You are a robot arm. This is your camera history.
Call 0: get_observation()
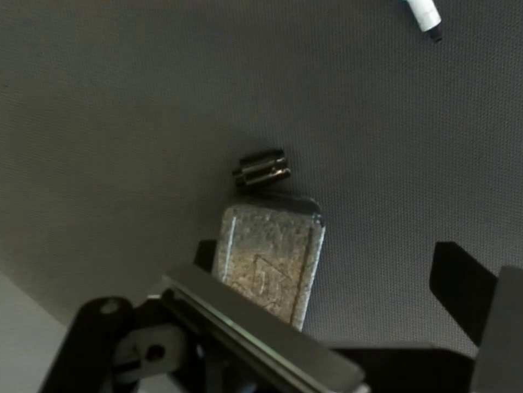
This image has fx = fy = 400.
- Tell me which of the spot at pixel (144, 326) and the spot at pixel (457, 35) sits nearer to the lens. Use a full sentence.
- The nearer to the camera, of the spot at pixel (144, 326) and the spot at pixel (457, 35), is the spot at pixel (144, 326).
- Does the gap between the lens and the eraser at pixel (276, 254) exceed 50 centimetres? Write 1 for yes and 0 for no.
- 0
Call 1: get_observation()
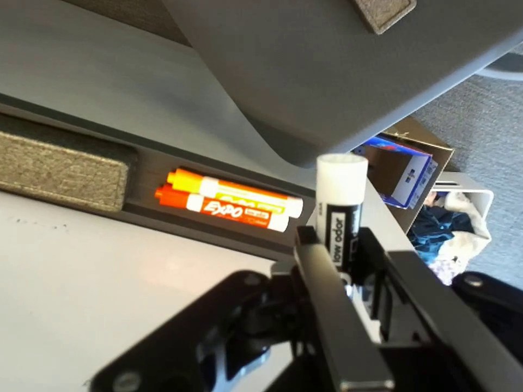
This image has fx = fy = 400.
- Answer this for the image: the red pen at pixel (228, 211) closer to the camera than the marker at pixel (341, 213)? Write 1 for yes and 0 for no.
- 0
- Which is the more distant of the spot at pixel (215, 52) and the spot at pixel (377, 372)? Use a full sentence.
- From the camera's viewpoint, the farther of the spot at pixel (215, 52) and the spot at pixel (377, 372) is the spot at pixel (215, 52).
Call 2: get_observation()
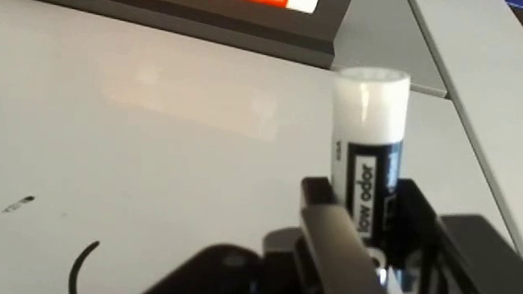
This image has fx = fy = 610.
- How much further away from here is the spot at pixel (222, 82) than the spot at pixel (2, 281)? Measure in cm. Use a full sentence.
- With the spot at pixel (2, 281) set to zero depth, the spot at pixel (222, 82) sits at 12.9 centimetres.
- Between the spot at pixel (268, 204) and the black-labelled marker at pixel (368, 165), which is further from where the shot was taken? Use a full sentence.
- Of the black-labelled marker at pixel (368, 165) and the spot at pixel (268, 204), the one sitting further away is the spot at pixel (268, 204).
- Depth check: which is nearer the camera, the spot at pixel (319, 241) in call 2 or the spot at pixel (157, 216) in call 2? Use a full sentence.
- Measured from the camera, the closer of the spot at pixel (319, 241) in call 2 and the spot at pixel (157, 216) in call 2 is the spot at pixel (319, 241) in call 2.
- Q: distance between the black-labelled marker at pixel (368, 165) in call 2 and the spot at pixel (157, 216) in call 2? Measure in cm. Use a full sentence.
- The real-world distance between the black-labelled marker at pixel (368, 165) in call 2 and the spot at pixel (157, 216) in call 2 is approximately 12.8 centimetres.
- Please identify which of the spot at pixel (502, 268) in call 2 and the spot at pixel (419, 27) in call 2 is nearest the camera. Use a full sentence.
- Of the spot at pixel (502, 268) in call 2 and the spot at pixel (419, 27) in call 2, the camera is closer to the spot at pixel (502, 268) in call 2.
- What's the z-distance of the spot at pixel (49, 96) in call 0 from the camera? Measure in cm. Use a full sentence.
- Measured from the camera, the spot at pixel (49, 96) in call 0 is 20.1 centimetres away.
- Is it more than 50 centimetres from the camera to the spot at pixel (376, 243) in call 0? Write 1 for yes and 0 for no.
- 0
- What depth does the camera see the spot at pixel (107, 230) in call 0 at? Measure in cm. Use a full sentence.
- Seen from the camera, the spot at pixel (107, 230) in call 0 lies at a depth of 22.6 centimetres.
